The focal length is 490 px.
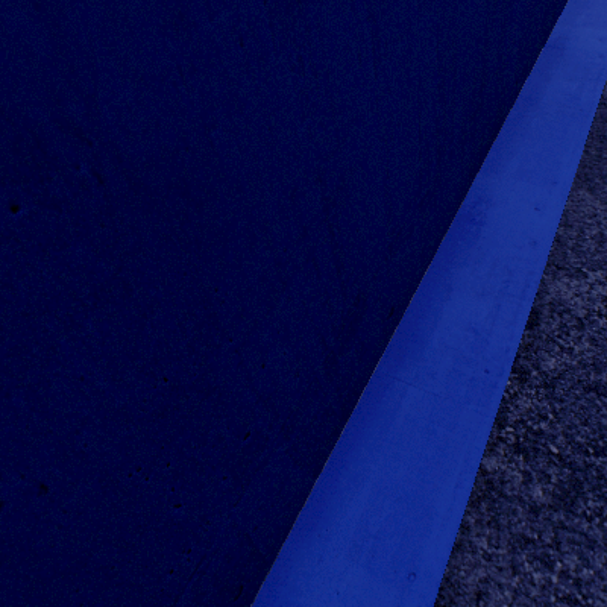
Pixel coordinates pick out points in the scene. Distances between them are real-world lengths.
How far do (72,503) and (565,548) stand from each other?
1.47 metres

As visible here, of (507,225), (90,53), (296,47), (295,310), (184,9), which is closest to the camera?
(90,53)

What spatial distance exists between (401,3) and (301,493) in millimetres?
1523

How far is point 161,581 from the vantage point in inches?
44.5

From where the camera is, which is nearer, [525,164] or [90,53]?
[90,53]

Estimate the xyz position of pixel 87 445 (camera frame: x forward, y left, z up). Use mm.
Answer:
(812, 312, -204)

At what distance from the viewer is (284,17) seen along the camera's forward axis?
0.83m

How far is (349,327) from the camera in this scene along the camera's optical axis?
1.60 meters

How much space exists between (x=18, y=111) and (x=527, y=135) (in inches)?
112

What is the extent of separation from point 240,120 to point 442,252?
5.48 ft

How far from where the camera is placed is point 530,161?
2561 mm

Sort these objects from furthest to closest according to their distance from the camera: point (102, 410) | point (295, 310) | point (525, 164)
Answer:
point (525, 164) > point (295, 310) > point (102, 410)

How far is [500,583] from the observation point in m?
1.54

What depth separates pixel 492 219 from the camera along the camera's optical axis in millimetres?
2360

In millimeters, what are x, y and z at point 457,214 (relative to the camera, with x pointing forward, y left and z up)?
(2426, -818, 471)

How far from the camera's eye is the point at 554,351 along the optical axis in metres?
1.93

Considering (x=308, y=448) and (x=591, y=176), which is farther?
(x=591, y=176)

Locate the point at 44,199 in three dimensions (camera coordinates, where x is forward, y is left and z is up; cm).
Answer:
(61, 29, 13)

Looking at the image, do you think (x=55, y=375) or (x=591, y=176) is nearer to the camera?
(x=55, y=375)

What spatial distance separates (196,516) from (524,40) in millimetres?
2919

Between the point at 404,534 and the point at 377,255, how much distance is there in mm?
917

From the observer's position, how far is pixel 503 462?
1735mm

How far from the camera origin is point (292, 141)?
38.5 inches
